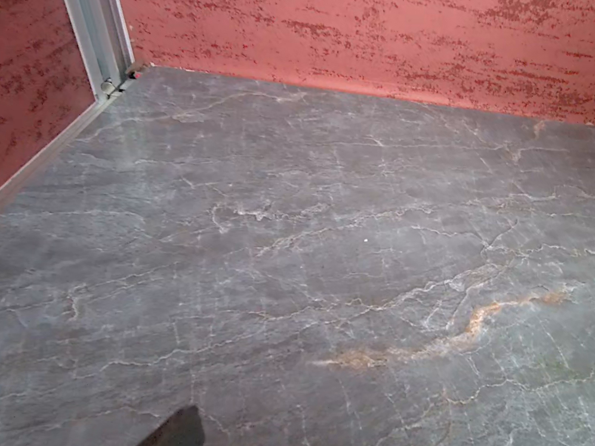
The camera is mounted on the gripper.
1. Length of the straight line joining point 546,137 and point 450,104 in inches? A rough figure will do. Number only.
5
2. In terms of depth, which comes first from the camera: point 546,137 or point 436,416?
point 436,416
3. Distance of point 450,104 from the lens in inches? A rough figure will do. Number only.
18
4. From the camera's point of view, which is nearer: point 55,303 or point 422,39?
point 55,303
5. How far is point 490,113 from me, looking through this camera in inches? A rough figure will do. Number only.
16
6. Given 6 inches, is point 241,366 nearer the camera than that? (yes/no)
no
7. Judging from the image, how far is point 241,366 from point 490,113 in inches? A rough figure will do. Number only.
14
